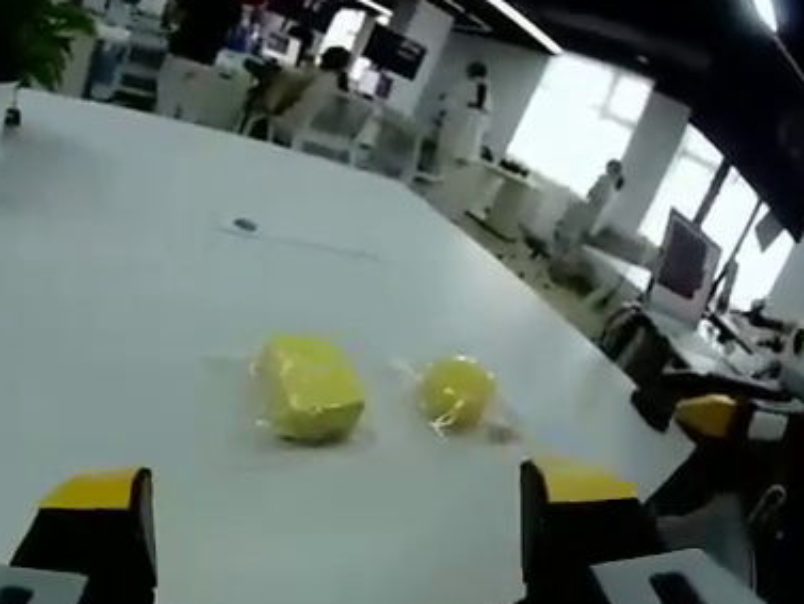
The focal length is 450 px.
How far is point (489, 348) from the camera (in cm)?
64.5
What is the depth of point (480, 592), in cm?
26.6
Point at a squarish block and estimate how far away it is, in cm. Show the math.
Location: (310, 389)
Endpoints: (259, 389), (361, 389)
Apparent size = 361 − 259 = 102 px
Real size ≈ 8.8 cm
Distance from the camera = focal length × real size ÷ apparent size = 450 × 8.8 ÷ 102 = 38.8 cm
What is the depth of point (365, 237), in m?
0.868
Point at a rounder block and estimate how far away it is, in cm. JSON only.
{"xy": [457, 389], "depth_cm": 44.8}
